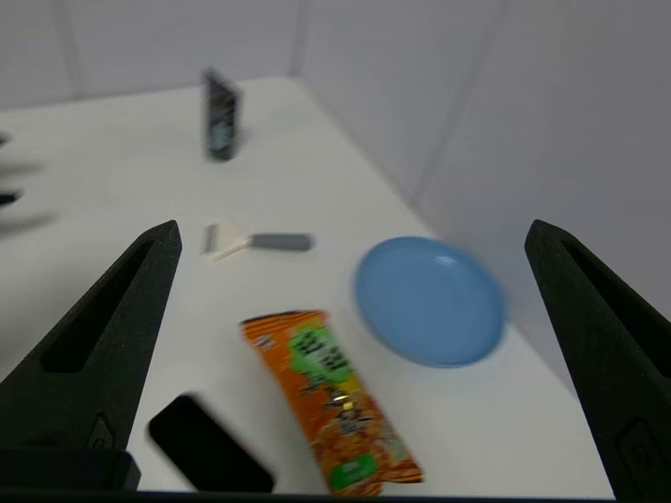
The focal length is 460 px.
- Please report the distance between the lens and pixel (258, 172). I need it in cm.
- Around 71.2 centimetres.
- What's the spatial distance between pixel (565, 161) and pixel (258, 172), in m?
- Around 0.426 metres, point to point.
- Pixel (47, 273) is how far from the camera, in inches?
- About 20.2 inches from the camera.
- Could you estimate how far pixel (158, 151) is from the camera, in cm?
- About 69.2 centimetres from the camera.
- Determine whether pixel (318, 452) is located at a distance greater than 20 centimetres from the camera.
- Yes.
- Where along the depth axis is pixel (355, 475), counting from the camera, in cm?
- It's about 40.7 centimetres away.
